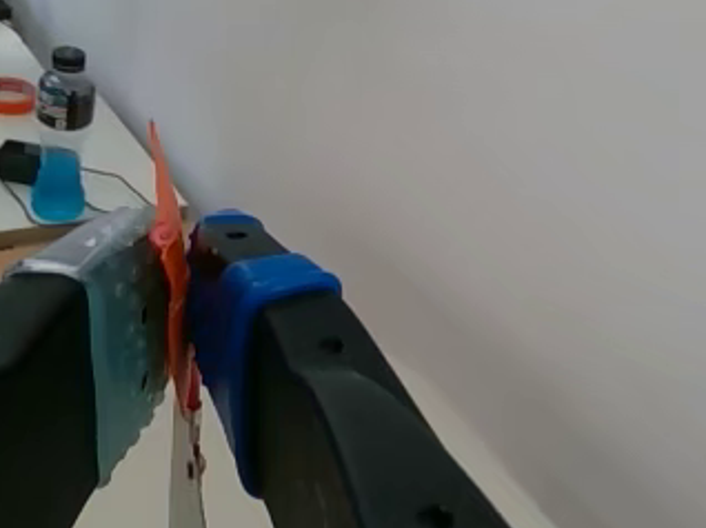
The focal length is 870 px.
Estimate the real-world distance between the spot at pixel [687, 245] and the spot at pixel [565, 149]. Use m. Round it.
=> 0.12 m.
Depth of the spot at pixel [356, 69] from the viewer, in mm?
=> 889 mm.
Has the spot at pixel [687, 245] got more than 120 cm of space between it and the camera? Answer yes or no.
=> No.
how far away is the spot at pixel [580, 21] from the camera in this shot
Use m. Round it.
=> 0.67 m.
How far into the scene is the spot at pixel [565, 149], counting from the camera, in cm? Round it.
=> 71 cm.
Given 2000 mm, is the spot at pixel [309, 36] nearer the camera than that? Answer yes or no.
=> Yes.
